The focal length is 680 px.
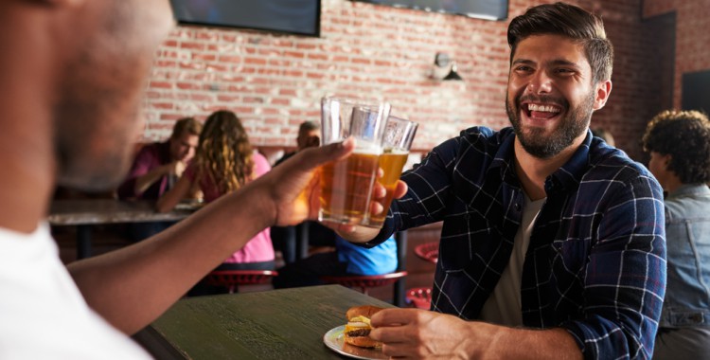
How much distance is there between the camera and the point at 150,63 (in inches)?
21.7

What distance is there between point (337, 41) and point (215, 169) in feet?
8.76

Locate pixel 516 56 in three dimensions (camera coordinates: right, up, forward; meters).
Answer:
(0.39, 0.30, 1.67)

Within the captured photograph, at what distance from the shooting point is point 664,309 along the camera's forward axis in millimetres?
1919

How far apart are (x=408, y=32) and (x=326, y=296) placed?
447cm

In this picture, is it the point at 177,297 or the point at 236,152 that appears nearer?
the point at 177,297

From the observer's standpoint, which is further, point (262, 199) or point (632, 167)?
point (632, 167)

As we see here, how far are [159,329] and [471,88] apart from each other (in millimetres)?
5192

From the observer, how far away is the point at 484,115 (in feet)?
20.5

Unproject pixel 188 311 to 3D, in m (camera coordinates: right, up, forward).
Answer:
(-0.36, -0.28, 1.47)

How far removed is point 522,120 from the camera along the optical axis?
1.64 metres

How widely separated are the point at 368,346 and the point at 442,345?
0.17 meters

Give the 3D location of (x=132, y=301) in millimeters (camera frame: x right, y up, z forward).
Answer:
(-299, -163, 915)

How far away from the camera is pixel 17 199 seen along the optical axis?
1.47 feet

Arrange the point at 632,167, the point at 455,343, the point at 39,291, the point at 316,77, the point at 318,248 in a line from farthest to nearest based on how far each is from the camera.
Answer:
the point at 316,77
the point at 318,248
the point at 632,167
the point at 455,343
the point at 39,291

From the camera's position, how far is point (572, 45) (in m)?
1.59

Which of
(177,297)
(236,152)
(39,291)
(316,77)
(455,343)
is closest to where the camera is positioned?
(39,291)

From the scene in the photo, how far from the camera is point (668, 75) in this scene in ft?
23.2

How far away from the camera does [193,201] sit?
11.2 feet

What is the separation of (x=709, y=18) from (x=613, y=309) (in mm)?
5948

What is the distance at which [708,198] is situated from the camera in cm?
209

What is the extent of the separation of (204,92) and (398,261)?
224cm

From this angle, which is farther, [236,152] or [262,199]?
[236,152]
